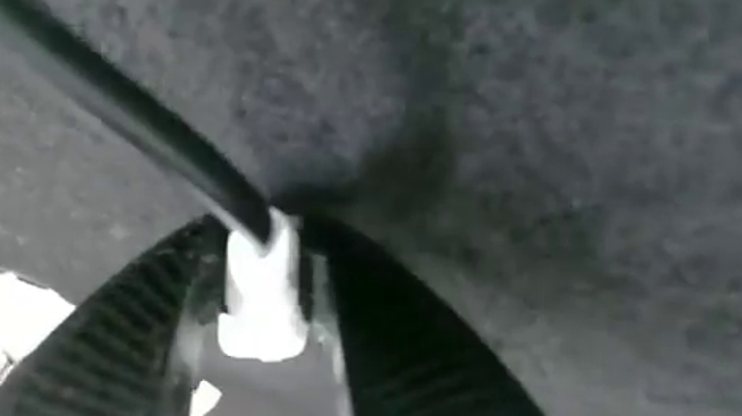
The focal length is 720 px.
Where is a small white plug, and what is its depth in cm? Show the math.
Location: (263, 307)
Edge pixels: (227, 285), (299, 285)
Apparent size = 299 − 227 = 72 px
Physical size ≈ 1.2 cm
Distance = focal length × physical size / apparent size = 720 × 1.2 / 72 = 12.0 cm
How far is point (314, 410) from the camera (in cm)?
21.4
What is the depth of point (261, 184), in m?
0.125
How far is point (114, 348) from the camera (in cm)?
9.8
